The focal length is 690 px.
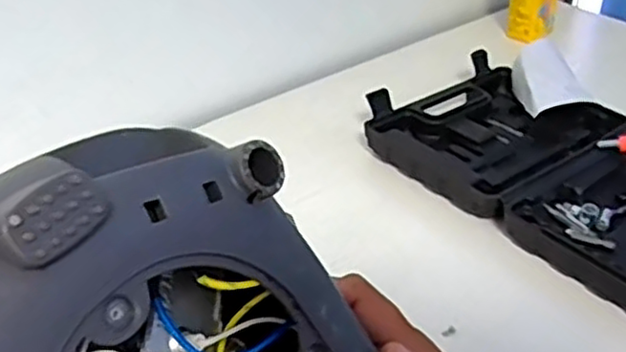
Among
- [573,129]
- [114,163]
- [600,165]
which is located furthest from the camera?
[573,129]

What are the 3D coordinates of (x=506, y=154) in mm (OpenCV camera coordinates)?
(185, -20, 653)

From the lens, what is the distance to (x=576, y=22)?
996mm

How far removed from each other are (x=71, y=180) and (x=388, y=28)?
1149 mm

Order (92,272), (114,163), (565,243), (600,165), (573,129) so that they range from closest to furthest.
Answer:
1. (92,272)
2. (114,163)
3. (565,243)
4. (600,165)
5. (573,129)

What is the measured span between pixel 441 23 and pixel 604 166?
67.1 cm

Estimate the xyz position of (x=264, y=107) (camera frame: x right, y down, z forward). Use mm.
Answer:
(-51, -71, 731)

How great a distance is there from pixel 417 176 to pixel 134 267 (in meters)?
0.459

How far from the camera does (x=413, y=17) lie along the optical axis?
4.080 ft

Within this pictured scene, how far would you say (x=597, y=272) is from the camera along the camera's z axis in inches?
19.32

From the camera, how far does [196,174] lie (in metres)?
0.220

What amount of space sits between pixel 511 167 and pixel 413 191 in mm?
95

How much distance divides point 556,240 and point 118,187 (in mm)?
398

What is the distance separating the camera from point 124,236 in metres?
0.198

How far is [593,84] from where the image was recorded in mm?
1014

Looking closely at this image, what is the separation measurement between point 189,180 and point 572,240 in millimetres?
391

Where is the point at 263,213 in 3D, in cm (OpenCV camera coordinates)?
(-1.7, 1.3, 23.7)

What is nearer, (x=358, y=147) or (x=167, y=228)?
(x=167, y=228)

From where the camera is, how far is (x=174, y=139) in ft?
0.794

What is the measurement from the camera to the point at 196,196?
0.217 m

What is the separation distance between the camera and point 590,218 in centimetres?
56.1

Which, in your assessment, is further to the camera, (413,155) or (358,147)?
(358,147)
